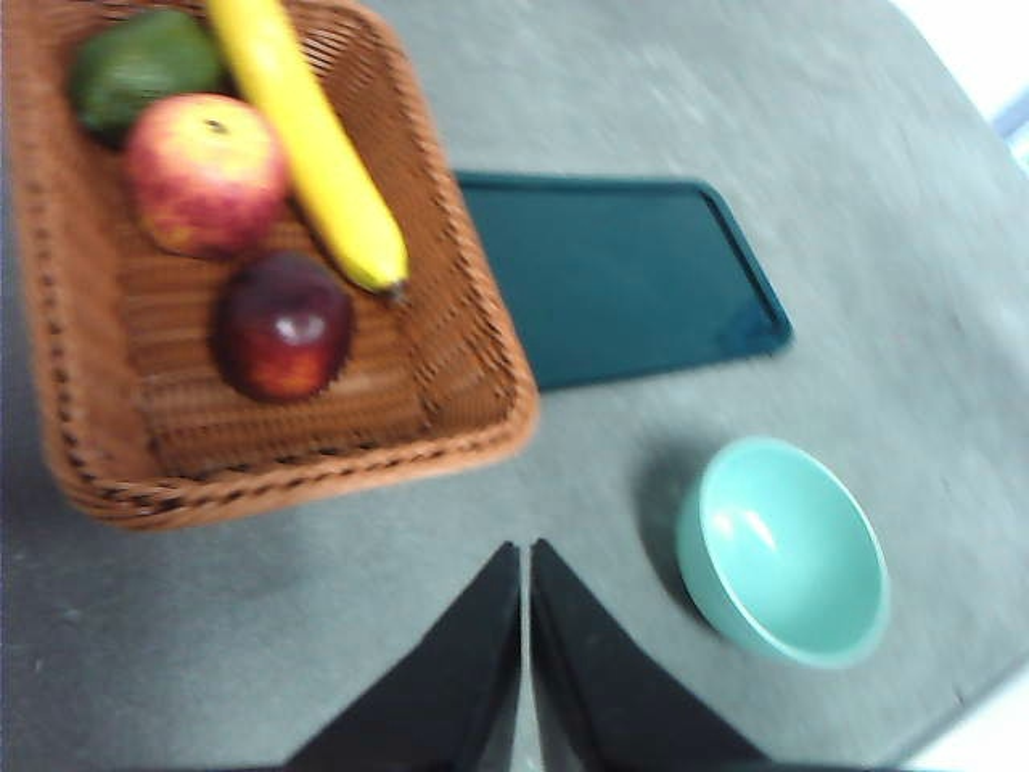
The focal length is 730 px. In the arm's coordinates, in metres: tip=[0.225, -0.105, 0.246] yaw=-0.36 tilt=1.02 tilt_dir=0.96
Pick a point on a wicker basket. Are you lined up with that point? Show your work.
Wicker basket: pixel (155, 446)
Where the gripper would land if lowered straight down: (319, 766)
Error right in the image ≈ -0.093 m
Error up in the image ≈ 0.117 m
Image right, in the arm's axes = (cos(yaw), sin(yaw)) = (cos(-0.36), sin(-0.36)) = (0.936, -0.352)
Image up, in the arm's axes = (-sin(yaw), cos(yaw)) = (0.352, 0.936)
Move = error right * image right + error up * image up = -0.093 * (0.936, -0.352) + 0.117 * (0.352, 0.936) = (-0.046, 0.142) m
New position = tip + move = (0.225, -0.105) + (-0.046, 0.142) = (0.179, 0.037) m
Length of the move = sqrt((-0.046)^2 + 0.142^2) = 0.149 m
Lined up (within 0.02 m)? 0.149 >= 0.02, so no
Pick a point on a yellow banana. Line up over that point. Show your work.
Yellow banana: pixel (348, 213)
Where the gripper would land if lowered straight down: (319, 766)
Error right in the image ≈ -0.035 m (measured in the arm's xy plane; from this camera angle, the point appears right of the landing spot)
Error up in the image ≈ 0.240 m
Image right, in the arm's axes = (cos(yaw), sin(yaw)) = (cos(-0.36), sin(-0.36)) = (0.936, -0.352)
Image up, in the arm's axes = (-sin(yaw), cos(yaw)) = (0.352, 0.936)
Move = error right * image right + error up * image up = -0.035 * (0.936, -0.352) + 0.240 * (0.352, 0.936) = (0.052, 0.237) m
New position = tip + move = (0.225, -0.105) + (0.052, 0.237) = (0.277, 0.132) m
Length of the move = sqrt(0.052^2 + 0.237^2) = 0.243 m
Lined up to begin with (within 0.02 m)? 0.243 >= 0.02, so no
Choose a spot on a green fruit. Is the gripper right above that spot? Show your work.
Green fruit: pixel (158, 55)
Where the gripper would land if lowered straight down: (319, 766)
Error right in the image ≈ -0.136 m
Error up in the image ≈ 0.287 m
Image right, in the arm's axes = (cos(yaw), sin(yaw)) = (cos(-0.36), sin(-0.36)) = (0.936, -0.352)
Image up, in the arm's axes = (-sin(yaw), cos(yaw)) = (0.352, 0.936)
Move = error right * image right + error up * image up = -0.136 * (0.936, -0.352) + 0.287 * (0.352, 0.936) = (-0.026, 0.317) m
New position = tip + move = (0.225, -0.105) + (-0.026, 0.317) = (0.199, 0.212) m
Length of the move = sqrt((-0.026)^2 + 0.317^2) = 0.318 m
Lined up (within 0.02 m)? 0.318 >= 0.02, so no
